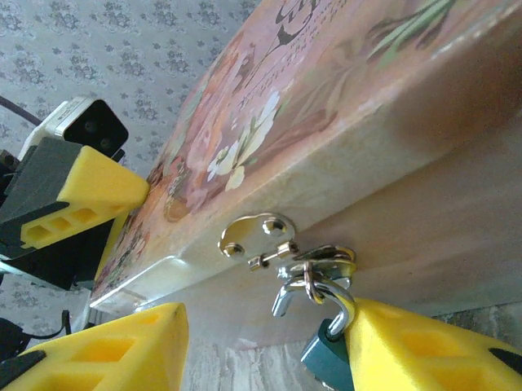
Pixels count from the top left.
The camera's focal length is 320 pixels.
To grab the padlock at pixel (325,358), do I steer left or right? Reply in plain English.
Measured against the claw, the padlock at pixel (325,358) lies right.
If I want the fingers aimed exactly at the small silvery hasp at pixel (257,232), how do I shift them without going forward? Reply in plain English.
Relative to where the gripper currently aims, the small silvery hasp at pixel (257,232) lies 0.002 m to the left and 0.033 m up.
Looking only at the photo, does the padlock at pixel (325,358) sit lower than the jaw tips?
Yes.
